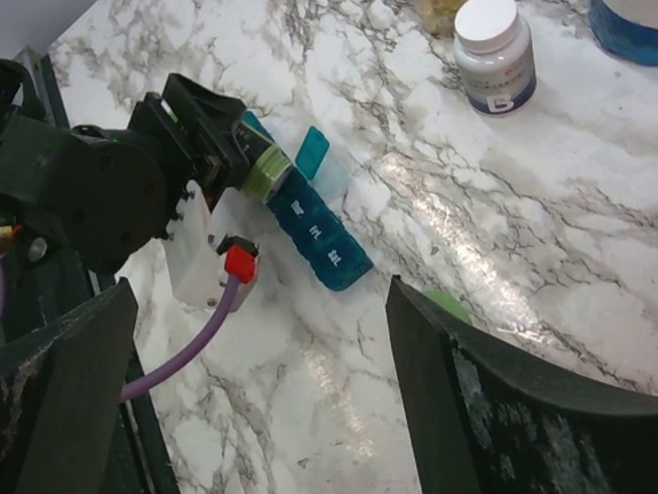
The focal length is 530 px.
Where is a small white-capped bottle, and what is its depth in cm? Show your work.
Location: (493, 46)
Edges: (456, 57), (531, 49)
Span in the image = sqrt((531 - 456)^2 + (57 - 49)^2) = 75 px
Real span: about 4.8 cm
Distance = focal length * real span / span in the image = 530 * 4.8 / 75 = 33.9 cm
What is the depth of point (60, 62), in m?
0.741
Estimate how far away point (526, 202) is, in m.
0.370
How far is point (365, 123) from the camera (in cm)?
45.9
